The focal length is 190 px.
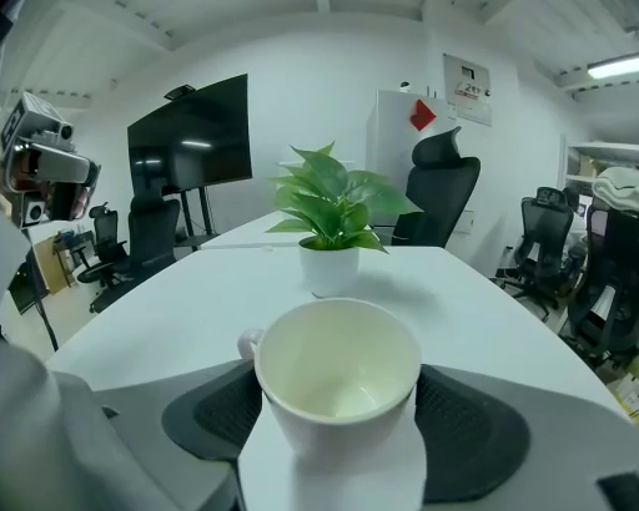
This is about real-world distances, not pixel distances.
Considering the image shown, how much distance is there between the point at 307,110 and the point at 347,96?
1.163 feet

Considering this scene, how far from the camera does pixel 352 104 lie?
4.481 ft

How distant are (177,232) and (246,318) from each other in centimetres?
149.8

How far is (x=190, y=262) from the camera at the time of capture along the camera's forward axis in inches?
19.31

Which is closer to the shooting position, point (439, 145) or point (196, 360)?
point (196, 360)

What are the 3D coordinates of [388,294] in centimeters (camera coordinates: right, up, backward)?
(11.4, -6.4, -29.3)

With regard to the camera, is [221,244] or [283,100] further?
[283,100]

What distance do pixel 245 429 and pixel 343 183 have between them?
0.816 feet

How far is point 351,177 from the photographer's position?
0.240 m

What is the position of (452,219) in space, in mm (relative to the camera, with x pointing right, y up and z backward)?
(515, 149, -633)

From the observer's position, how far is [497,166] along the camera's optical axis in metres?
1.203

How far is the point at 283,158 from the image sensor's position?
61.70 inches

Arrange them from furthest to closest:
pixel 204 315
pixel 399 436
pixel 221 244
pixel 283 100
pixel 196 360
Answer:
pixel 283 100, pixel 221 244, pixel 204 315, pixel 196 360, pixel 399 436

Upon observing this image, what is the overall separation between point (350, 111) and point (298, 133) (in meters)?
0.470

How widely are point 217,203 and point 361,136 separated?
4.740ft

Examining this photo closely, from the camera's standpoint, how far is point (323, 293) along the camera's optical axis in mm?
284

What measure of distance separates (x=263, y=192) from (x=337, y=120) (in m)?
0.892

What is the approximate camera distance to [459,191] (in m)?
0.604

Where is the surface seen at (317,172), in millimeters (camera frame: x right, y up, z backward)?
(-3, 100, -221)

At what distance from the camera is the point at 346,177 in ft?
0.768

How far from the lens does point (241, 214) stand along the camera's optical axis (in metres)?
1.751

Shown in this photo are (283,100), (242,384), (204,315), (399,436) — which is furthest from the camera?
(283,100)

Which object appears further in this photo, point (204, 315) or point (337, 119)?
point (337, 119)
